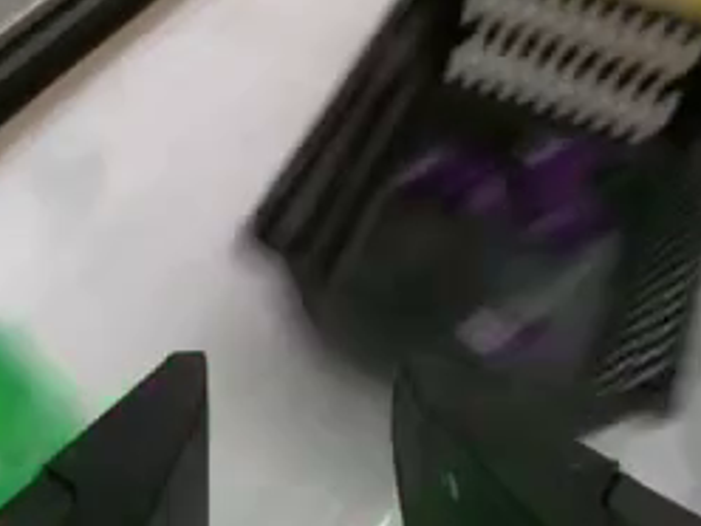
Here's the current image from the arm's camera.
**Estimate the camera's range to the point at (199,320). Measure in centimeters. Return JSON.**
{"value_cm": 28.3}

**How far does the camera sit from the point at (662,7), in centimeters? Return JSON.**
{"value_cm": 30.7}

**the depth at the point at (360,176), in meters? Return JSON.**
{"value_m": 0.301}

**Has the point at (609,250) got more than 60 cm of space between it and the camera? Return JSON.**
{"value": false}

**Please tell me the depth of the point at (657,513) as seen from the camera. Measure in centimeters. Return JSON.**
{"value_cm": 7.2}

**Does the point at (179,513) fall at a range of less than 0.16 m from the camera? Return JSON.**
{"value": true}

